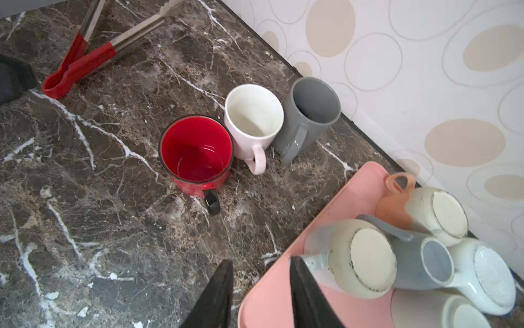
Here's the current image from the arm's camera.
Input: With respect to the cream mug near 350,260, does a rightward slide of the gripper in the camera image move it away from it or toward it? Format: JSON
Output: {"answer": "toward it"}
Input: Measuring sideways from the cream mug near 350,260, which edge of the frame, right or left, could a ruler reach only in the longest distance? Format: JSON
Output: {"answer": "left"}
